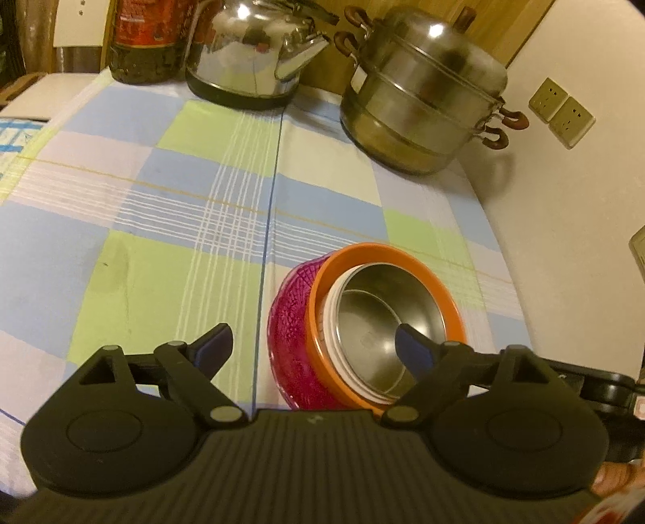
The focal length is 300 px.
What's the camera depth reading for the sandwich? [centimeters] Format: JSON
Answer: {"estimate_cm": null}
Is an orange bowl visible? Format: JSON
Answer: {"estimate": true}
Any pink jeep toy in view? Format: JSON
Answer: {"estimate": false}
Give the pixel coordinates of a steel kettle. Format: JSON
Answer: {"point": [254, 53]}
